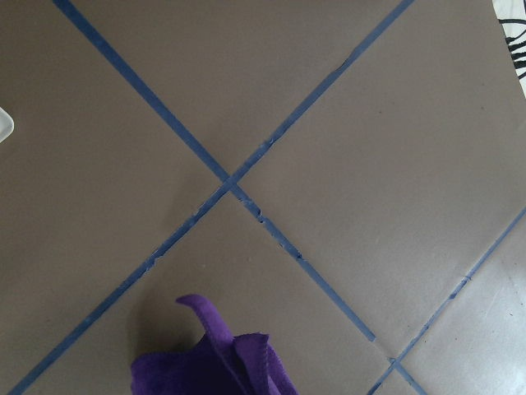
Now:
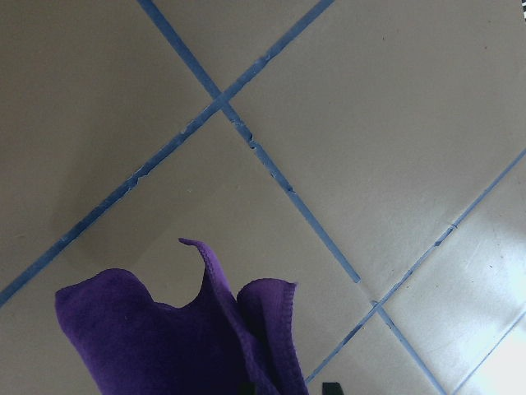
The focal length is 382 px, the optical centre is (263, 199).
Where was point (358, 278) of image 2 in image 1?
[373, 337]
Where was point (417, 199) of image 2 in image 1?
[427, 255]
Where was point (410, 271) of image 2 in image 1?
[426, 326]
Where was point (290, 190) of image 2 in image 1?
[299, 257]
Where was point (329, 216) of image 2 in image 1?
[340, 279]
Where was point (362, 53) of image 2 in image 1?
[361, 126]
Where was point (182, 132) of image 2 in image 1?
[195, 214]
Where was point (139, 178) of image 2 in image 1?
[156, 259]
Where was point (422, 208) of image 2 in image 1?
[433, 263]
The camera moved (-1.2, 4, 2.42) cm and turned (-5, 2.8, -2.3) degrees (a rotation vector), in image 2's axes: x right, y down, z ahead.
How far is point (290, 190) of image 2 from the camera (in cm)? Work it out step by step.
Same point in image 1: (299, 257)
Lens distortion: small
With the camera's turn undone = (299, 257) rotated by (5, -2.8, 2.3) degrees = (278, 224)
Parallax in y = 224 - 190 = 34 px
Pixels from centre = 224 - 199 = 25 px
Depth = (focal length * move down - pixels from centre * move ahead) / parallax = (382 * 4 - 25 * 2.42) / 34 = (1528 - 60.5) / 34 = 1467.5 / 34 = 43.2 cm
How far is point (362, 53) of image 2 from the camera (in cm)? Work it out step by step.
Same point in image 1: (361, 126)
Lens distortion: small
With the camera's turn undone = (361, 126) rotated by (5, -2.8, 2.3) degrees = (347, 96)
Parallax in y = 96 - 53 = 43 px
Pixels from centre = 96 - 199 = -103 px
Depth = (focal length * move down - pixels from centre * move ahead) / parallax = (382 * 4 - (-103) * 2.42) / 43 = (1528 - (-249.26)) / 43 = 1777.26 / 43 = 41.3 cm
